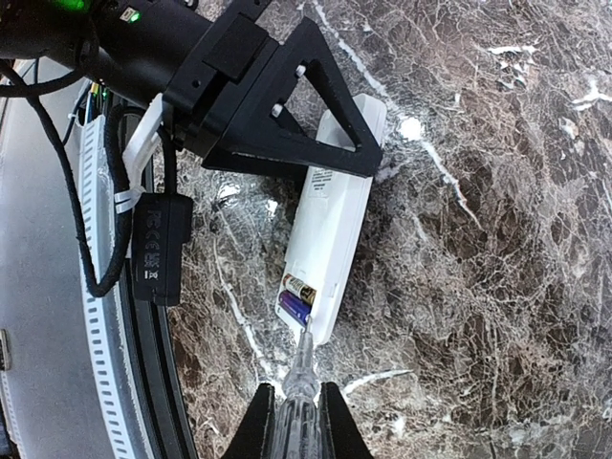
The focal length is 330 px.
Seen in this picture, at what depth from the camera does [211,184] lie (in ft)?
0.827

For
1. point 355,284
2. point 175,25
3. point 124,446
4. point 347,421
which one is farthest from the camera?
point 124,446

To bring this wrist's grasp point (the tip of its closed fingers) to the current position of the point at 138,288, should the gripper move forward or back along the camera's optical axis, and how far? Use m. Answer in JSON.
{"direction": "forward", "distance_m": 0.045}

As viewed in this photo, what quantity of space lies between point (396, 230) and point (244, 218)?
10.8 centimetres

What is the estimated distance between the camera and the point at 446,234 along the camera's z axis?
0.184 metres

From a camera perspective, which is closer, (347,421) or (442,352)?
(347,421)

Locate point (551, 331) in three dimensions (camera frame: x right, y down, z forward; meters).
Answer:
(0.153, 0.061, 0.150)

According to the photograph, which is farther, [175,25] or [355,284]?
[355,284]

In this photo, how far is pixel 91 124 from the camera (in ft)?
1.104

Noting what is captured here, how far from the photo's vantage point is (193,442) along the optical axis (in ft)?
0.748

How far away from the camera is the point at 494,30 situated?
0.183 m

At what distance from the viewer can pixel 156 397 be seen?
24.7cm

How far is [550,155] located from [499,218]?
0.058 metres

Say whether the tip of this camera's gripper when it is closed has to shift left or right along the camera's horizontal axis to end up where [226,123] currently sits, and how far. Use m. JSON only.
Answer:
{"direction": "left", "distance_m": 0.026}

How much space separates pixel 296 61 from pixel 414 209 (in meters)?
0.116

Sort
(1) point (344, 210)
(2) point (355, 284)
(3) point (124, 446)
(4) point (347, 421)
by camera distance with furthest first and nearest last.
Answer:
(3) point (124, 446), (2) point (355, 284), (1) point (344, 210), (4) point (347, 421)

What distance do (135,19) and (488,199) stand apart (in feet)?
0.696

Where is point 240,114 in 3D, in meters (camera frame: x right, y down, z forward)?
(-0.020, -0.042, 0.113)

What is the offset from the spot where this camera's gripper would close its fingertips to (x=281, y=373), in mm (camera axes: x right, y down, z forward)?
(-11, 46, 116)

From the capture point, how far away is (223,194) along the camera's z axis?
24.7cm

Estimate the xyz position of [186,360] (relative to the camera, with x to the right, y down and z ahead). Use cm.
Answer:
(-8.8, 10.5, 23.9)

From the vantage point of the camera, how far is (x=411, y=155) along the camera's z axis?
19.8 centimetres

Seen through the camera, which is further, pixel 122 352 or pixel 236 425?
pixel 122 352

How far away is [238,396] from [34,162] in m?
0.473

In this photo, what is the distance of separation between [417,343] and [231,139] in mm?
155

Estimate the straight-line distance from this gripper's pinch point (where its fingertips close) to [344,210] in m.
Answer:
0.095

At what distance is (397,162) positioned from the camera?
0.201 m
